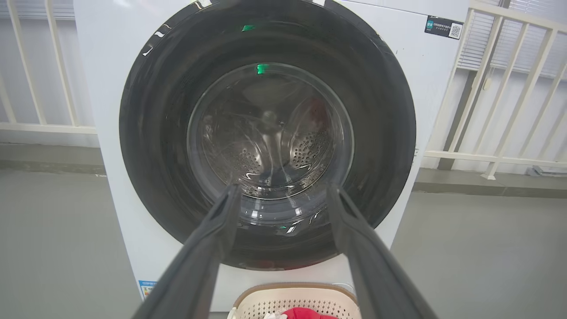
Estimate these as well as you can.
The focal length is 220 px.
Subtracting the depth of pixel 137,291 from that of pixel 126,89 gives -271mm.
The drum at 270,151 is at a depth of 420mm.
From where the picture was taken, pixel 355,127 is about 358mm away.
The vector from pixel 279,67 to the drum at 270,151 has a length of 158mm.
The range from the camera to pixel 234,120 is 391mm.
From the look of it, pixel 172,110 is 329mm from the camera.
